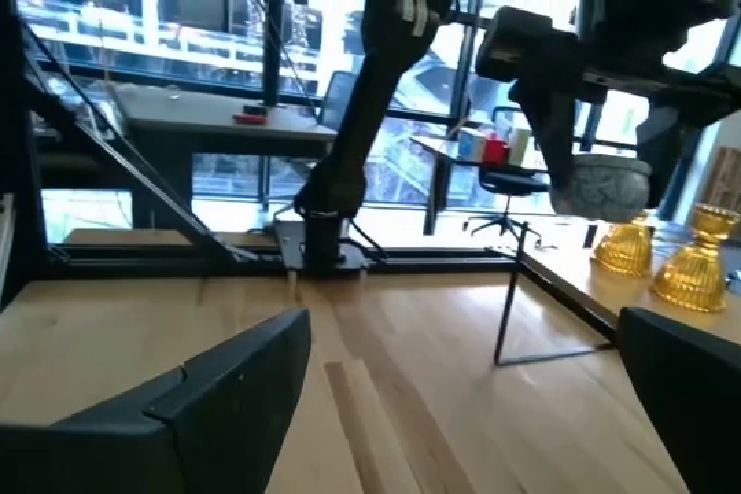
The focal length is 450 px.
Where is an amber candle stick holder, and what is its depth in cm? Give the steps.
Position in the image: (689, 279)
Edges: (686, 307), (704, 204)
Apparent span = sqrt((704 - 686)^2 + (307 - 204)^2) = 105 px
True span: about 10.0 cm
Distance = focal length * true span / apparent span = 450 * 10.0 / 105 = 42.9 cm
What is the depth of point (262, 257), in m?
0.67
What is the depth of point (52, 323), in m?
0.47
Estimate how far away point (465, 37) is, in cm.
380.7
